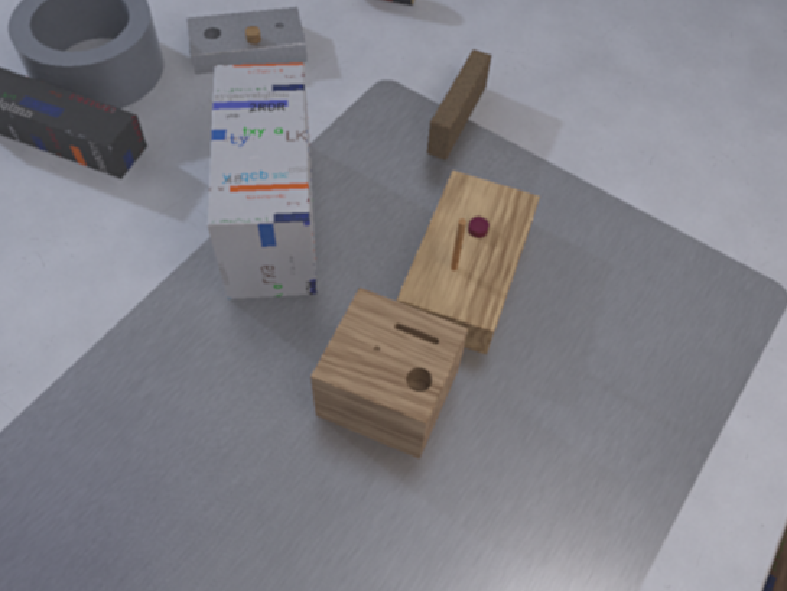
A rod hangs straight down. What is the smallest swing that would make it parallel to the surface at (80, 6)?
0 deg.

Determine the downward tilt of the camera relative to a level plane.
57 deg.

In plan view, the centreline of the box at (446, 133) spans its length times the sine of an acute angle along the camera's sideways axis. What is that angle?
21 deg.

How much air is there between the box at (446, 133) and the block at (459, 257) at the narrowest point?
4 cm.

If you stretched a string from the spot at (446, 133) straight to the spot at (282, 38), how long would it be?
18 cm.

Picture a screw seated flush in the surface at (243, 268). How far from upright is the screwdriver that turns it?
90 deg.

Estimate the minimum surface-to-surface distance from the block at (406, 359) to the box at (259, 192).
4 cm.

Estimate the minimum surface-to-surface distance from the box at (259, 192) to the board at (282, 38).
9 cm.

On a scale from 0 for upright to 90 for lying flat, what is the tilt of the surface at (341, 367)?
90 deg.

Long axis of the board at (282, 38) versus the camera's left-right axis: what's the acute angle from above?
12 deg.

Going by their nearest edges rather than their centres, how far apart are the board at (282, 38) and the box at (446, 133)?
13 cm.

